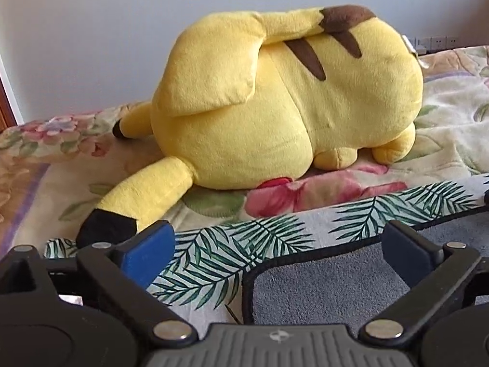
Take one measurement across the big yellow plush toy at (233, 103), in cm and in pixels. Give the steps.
Real span ≈ 22.4 cm
Edges: (208, 16), (257, 186)
Span in pixels = √((257 − 208)² + (186 − 16)²) = 177 px
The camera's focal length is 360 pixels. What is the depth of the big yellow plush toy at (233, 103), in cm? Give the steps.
Depth = focal length × real span / span in pixels = 360 × 22.4 / 177 = 45.6 cm
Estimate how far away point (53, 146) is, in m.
0.58
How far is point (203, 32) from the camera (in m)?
0.41
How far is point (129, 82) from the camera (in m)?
1.43
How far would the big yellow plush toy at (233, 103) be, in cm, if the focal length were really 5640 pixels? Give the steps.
Depth = focal length × real span / span in pixels = 5640 × 22.4 / 177 = 713.8 cm
